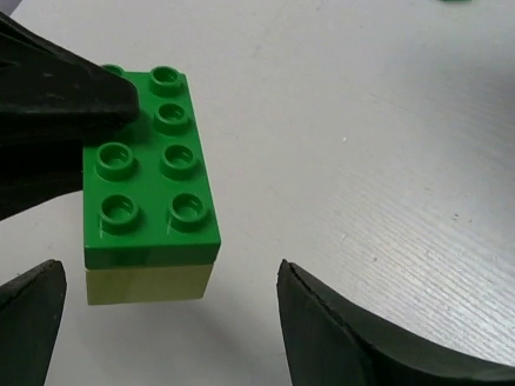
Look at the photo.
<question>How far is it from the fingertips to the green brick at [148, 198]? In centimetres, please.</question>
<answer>Estimated at 4.3 centimetres.</answer>
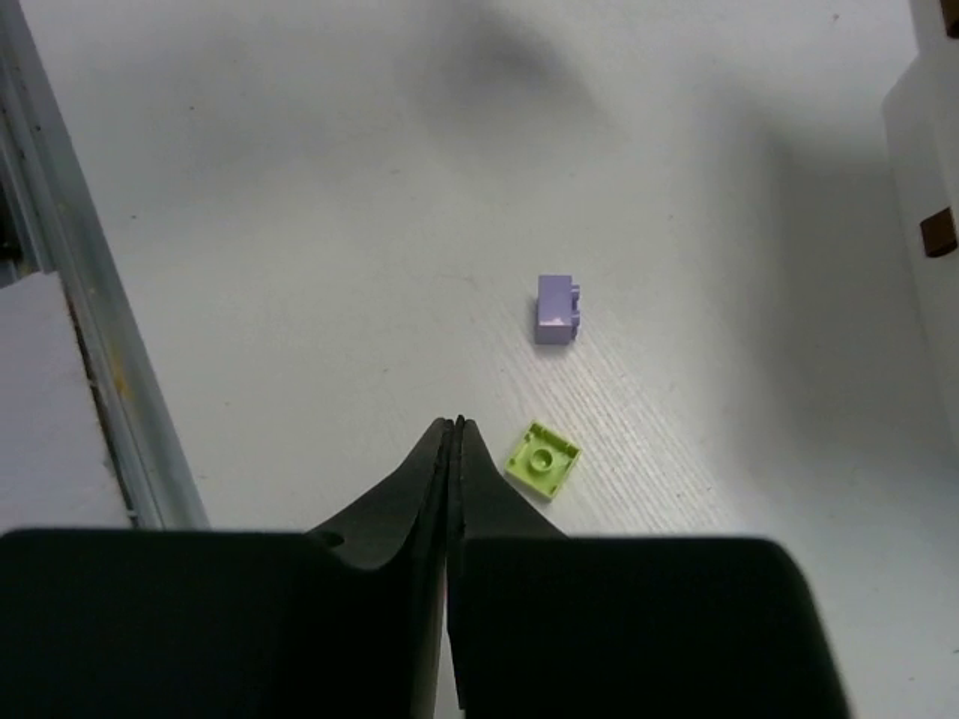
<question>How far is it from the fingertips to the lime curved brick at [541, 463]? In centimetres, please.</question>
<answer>Estimated at 19.1 centimetres.</answer>
